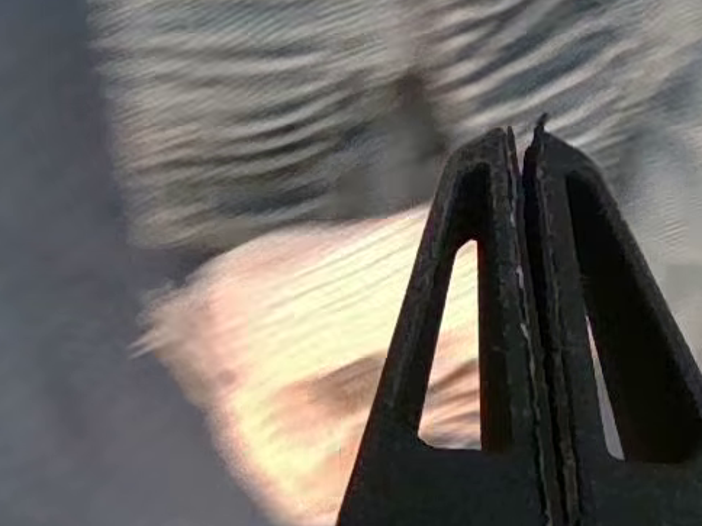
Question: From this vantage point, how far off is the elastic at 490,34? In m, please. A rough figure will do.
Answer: ~0.18 meters

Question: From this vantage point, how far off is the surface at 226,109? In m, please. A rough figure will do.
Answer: ~0.18 meters

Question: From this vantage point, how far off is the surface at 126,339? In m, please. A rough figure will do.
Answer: ~0.23 meters

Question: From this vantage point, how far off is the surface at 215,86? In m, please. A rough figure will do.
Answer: ~0.17 meters

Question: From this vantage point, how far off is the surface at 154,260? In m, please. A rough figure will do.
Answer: ~0.23 meters

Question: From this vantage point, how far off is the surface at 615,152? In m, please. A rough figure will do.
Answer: ~0.21 meters

